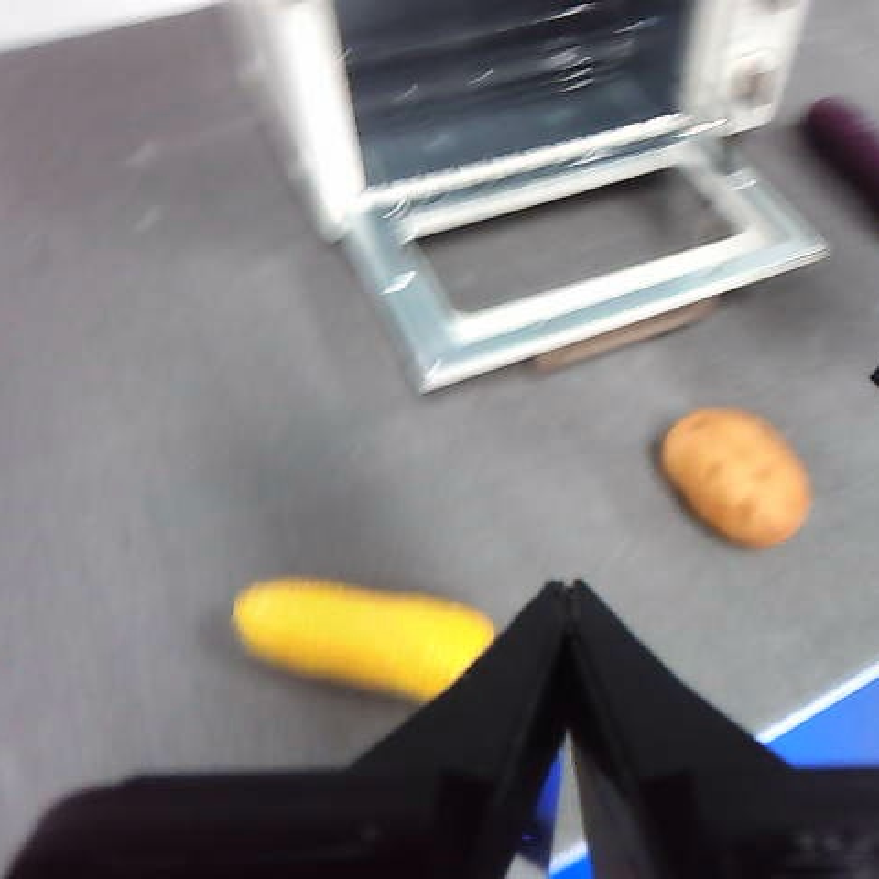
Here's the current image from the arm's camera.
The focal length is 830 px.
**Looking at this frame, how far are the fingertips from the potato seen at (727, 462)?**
Approximately 36.1 cm

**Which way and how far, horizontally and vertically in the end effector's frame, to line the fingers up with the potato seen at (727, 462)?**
Right 9.1 cm, then down 10.6 cm

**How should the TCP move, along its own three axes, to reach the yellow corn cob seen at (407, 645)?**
Left 7.5 cm, then down 15.7 cm, then forward 22.9 cm

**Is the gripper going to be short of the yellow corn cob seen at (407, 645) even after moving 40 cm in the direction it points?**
No

